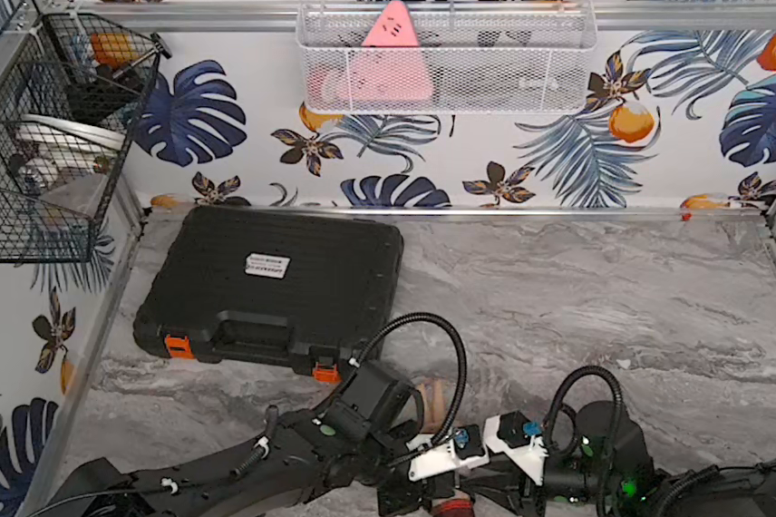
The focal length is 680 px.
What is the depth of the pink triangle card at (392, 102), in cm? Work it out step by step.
Endpoints: (355, 102), (429, 102)
True size: about 10.0 cm
Size in the image = 429 - 355 = 74 px
Depth = focal length * true size / size in the image = 680 * 10.0 / 74 = 91.9 cm
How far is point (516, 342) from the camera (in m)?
1.07
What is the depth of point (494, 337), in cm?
107.3
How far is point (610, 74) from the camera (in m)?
1.05
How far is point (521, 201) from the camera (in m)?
1.27
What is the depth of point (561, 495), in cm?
77.6
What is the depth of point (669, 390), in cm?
101.5
